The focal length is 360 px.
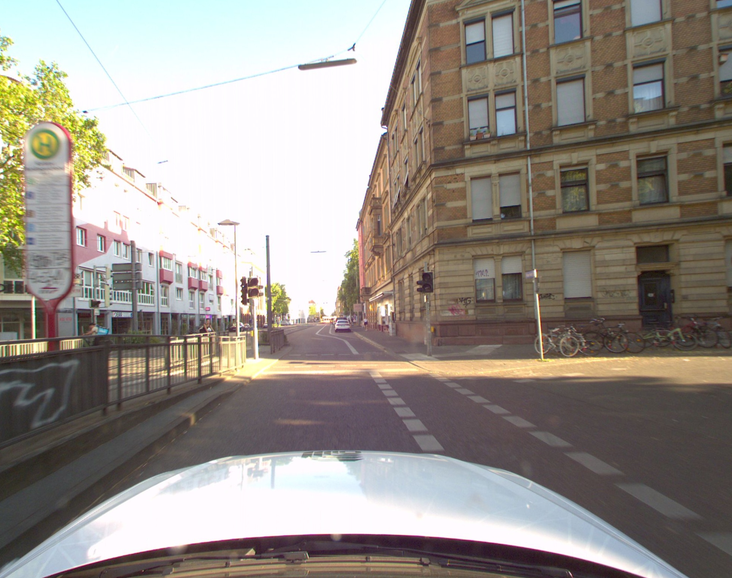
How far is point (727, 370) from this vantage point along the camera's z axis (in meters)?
8.79

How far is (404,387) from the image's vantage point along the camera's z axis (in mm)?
7579

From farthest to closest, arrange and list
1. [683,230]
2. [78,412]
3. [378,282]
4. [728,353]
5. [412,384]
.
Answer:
[378,282]
[683,230]
[728,353]
[412,384]
[78,412]

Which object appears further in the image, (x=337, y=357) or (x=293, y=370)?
(x=337, y=357)

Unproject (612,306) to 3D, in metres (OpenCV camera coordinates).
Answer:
(10.16, 0.79, 16.37)

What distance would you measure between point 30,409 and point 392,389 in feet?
18.6

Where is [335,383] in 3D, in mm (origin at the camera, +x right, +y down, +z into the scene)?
(-722, 2120, 8086)

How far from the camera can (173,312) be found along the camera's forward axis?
42.9m

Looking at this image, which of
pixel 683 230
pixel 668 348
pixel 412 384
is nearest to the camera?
pixel 412 384

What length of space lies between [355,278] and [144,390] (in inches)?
2401

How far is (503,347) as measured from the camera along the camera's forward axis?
15439mm

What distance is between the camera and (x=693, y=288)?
1596cm

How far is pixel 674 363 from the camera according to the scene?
394 inches

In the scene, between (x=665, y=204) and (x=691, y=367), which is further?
(x=665, y=204)

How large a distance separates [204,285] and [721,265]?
53684mm

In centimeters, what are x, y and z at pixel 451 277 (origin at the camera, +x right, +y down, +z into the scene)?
(388, -49, 1760)

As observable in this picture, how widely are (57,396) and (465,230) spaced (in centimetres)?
1665

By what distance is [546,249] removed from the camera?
16967mm

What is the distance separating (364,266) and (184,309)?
84.2 feet

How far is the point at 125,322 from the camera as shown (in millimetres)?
37922

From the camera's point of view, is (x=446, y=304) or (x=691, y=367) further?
(x=446, y=304)

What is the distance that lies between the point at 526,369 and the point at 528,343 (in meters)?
7.30

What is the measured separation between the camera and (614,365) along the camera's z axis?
10102 mm
